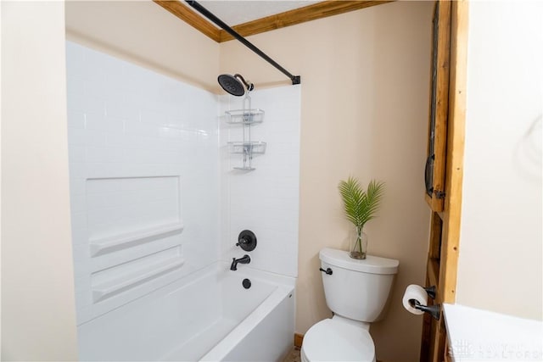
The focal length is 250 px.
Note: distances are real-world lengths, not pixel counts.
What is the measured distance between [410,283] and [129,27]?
232cm

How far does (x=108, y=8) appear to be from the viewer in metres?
1.42

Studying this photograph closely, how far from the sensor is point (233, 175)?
213cm

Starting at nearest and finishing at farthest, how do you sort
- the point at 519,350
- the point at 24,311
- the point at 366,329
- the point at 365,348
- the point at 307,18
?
the point at 24,311 → the point at 519,350 → the point at 365,348 → the point at 366,329 → the point at 307,18

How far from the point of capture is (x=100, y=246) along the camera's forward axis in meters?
1.36

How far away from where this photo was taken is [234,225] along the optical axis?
7.02 ft

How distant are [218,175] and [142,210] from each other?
71 cm

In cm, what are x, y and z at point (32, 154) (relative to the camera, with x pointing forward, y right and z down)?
(44, -41, -5)

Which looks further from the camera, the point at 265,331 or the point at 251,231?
the point at 251,231

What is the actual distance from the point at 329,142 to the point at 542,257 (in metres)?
1.21

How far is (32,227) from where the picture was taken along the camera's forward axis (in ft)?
1.45

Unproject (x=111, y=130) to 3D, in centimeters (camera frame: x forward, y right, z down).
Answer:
(142, -89, -28)

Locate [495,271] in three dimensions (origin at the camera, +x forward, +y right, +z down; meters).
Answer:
(0.80, 0.71, 0.29)

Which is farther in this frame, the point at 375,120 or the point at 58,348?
the point at 375,120

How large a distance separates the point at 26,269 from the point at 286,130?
165 centimetres

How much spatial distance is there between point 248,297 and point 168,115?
149cm

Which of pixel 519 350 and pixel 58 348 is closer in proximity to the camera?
pixel 58 348

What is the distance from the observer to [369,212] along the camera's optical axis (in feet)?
5.28

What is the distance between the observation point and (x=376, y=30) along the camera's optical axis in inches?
64.0

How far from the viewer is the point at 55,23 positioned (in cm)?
47

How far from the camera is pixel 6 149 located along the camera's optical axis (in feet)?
1.32

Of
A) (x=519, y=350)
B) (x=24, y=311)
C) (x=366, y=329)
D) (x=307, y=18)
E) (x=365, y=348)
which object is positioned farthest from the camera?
(x=307, y=18)

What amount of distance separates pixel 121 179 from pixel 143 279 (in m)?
0.64
